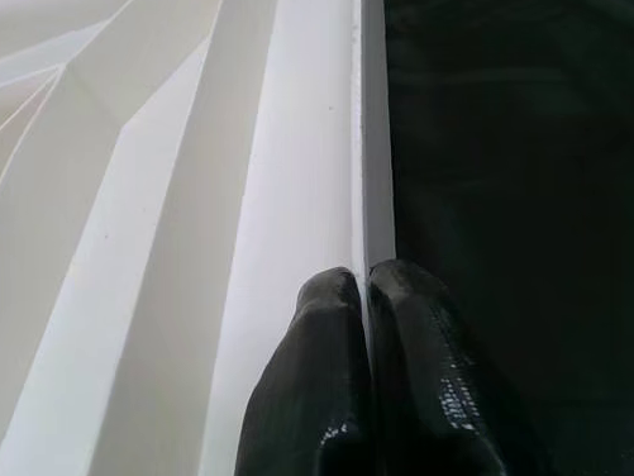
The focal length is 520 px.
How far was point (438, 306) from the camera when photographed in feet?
0.242

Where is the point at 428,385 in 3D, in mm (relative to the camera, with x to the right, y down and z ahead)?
(13, 17, 60)

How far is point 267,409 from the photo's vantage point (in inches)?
2.56

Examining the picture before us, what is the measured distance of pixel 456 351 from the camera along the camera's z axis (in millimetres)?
64

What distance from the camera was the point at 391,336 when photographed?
7.0 centimetres

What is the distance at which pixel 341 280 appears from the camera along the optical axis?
0.297 feet

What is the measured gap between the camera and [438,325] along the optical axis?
0.225 ft

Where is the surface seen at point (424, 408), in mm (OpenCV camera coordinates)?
(12, 20, 59)

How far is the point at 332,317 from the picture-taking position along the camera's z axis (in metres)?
0.071

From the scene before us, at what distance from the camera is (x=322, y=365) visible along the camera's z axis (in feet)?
0.210

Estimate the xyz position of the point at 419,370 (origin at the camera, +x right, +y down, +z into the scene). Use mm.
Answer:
(12, 16, 62)

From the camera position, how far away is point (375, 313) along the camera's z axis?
79 mm
